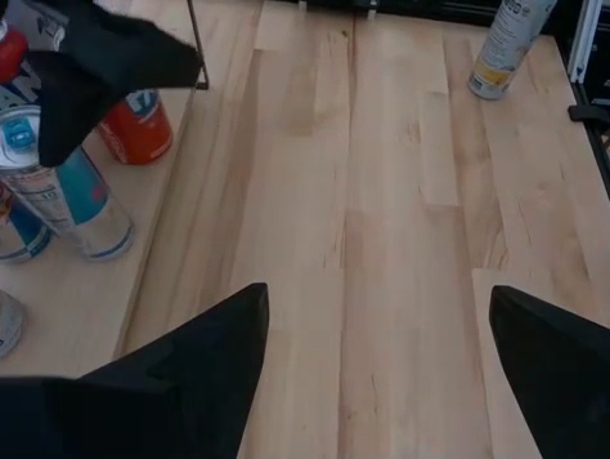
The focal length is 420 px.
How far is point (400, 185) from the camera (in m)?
0.500
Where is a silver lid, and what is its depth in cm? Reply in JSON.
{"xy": [5, 137], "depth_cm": 26.0}
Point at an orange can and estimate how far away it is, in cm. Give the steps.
Pixel: (134, 128)
Opposite edges: (109, 148), (165, 112)
Size in the image = √((165 - 109)² + (148 - 112)²) = 67 px
Real size ≈ 6.1 cm
Depth = focal length · real size / size in the image = 420 · 6.1 / 67 = 38.2 cm
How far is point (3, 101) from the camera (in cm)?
33.3
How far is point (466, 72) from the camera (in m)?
0.618
